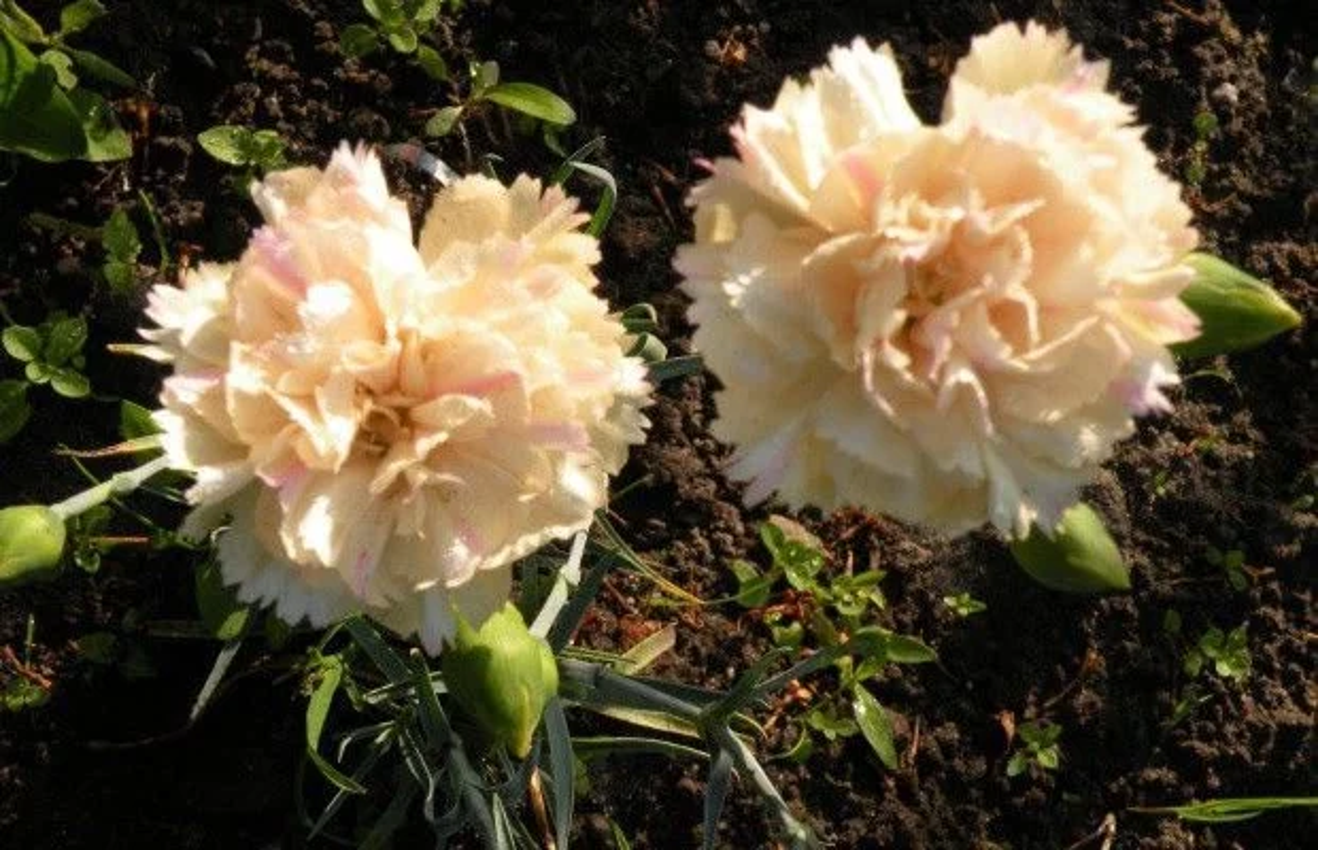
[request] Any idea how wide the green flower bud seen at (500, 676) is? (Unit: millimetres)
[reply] 12 mm.
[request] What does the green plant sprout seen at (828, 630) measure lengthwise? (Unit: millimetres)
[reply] 44 mm.
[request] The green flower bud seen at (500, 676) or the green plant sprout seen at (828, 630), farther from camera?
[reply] The green plant sprout.
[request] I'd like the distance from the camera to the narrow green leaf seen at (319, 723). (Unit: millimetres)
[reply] 288 mm.
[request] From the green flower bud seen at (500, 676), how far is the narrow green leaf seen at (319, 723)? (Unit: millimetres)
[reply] 47 mm.
